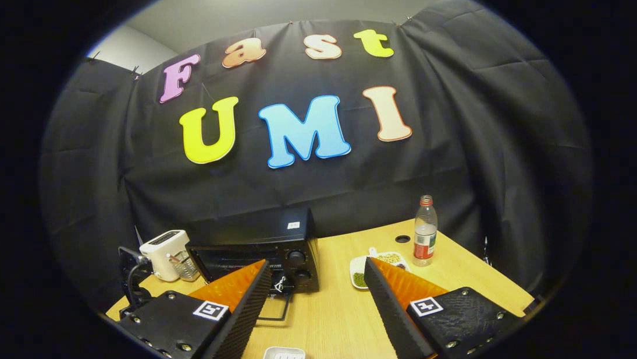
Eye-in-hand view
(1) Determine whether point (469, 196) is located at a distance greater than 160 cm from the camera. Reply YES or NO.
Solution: NO
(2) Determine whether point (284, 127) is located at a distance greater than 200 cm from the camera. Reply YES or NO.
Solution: NO
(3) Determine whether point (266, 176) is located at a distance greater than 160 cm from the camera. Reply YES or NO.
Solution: NO
